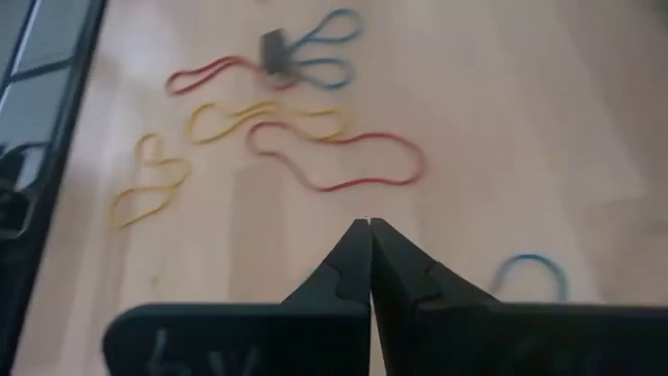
Query: Find the distance between pixel <330, 151> and the camera. Reply in plain English.
Result: The photo places pixel <330, 151> at a depth of 26.7 centimetres.
Query: How far does pixel <456, 178> lie from the point of view of this shot? Reply in plain English.
Result: From where the picture was taken, pixel <456, 178> is about 23.5 centimetres away.
Query: Estimate how far from the lens pixel <90, 335> is. Reply in plain English.
Result: The camera sees pixel <90, 335> at a depth of 25.5 centimetres.
Query: How far does pixel <412, 355> lie from the point of view of this shot? Reply in plain English.
Result: The range from the camera to pixel <412, 355> is 6.5 centimetres.
Query: How far away does pixel <179, 201> sit from the point where this was shot? Reply in plain English.
Result: The camera sees pixel <179, 201> at a depth of 28.4 centimetres.
